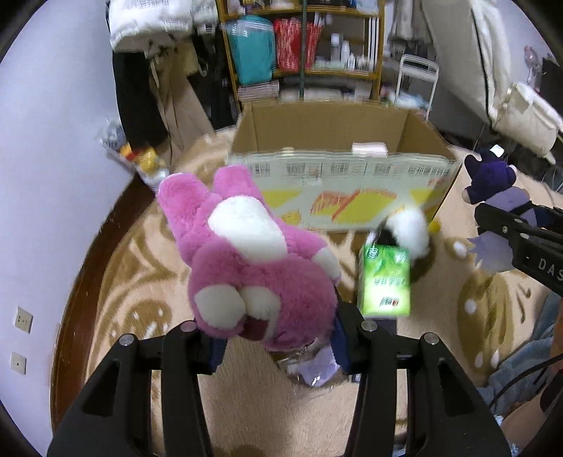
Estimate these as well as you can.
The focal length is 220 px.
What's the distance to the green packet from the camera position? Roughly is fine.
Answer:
Approximately 19 centimetres
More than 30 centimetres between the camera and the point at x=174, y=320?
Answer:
No
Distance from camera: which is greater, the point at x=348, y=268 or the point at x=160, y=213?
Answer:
The point at x=160, y=213
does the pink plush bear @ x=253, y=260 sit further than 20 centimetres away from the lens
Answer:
No
